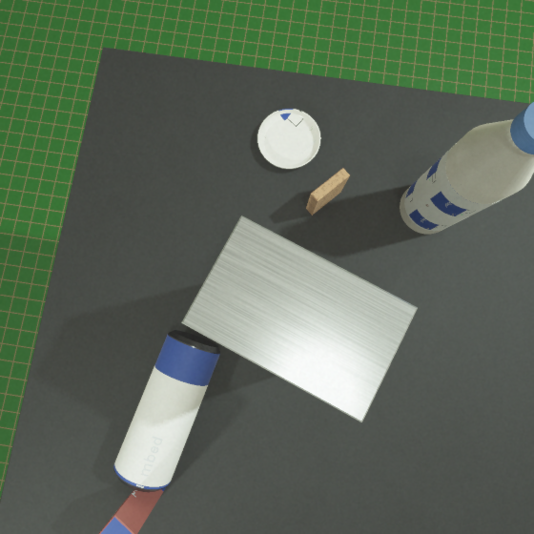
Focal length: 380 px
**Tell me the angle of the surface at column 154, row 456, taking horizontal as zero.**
around 18°

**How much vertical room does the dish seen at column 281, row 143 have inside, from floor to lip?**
around 0.8cm

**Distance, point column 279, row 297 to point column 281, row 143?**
around 27.6cm

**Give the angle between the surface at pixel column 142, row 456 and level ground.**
around 2°

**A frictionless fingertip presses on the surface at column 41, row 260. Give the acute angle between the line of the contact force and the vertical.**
around 0°

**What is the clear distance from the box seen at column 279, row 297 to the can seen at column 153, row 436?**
around 2.7cm

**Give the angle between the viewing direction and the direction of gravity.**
around 8°

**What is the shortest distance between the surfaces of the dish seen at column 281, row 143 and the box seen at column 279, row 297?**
around 11.1cm

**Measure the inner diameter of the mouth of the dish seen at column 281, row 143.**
around 6.5cm

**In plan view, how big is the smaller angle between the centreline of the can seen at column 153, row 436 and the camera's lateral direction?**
around 69°

